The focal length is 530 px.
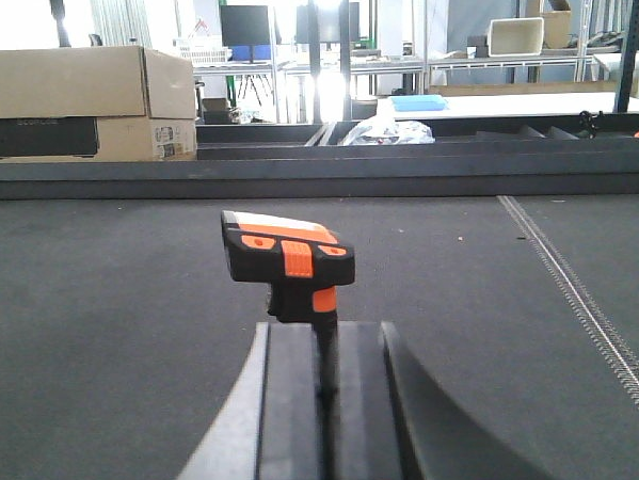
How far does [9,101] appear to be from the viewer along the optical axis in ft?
3.514

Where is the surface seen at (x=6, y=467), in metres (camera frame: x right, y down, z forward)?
(-0.241, 0.176, 0.420)

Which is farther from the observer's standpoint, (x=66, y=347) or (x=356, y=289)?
(x=356, y=289)

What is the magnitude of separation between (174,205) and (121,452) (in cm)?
66.9

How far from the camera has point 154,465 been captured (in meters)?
0.413

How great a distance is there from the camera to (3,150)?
3.650 feet

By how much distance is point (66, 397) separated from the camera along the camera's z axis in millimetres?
498

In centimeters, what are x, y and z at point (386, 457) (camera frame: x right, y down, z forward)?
(1.0, 3.2, 8.1)

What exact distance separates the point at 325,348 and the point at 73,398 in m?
0.471

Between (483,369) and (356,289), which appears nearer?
(483,369)

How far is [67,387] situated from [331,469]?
50.7cm

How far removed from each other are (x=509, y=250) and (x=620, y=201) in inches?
12.22

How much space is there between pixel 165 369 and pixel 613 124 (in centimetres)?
183.0

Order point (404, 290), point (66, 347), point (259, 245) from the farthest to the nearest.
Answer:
point (404, 290) → point (66, 347) → point (259, 245)

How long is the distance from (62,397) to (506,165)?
0.785m

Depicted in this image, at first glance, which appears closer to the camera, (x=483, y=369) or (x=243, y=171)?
(x=483, y=369)

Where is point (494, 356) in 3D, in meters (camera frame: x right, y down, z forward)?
(0.169, 0.113, 0.519)

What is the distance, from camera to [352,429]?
0.279 ft

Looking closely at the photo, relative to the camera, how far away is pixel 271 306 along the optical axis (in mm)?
401

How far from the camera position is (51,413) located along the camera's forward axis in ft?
1.569

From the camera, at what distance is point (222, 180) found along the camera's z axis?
1.042 meters

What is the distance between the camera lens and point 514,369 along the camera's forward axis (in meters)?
0.499

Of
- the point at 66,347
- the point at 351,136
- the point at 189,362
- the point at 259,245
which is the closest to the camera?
the point at 259,245
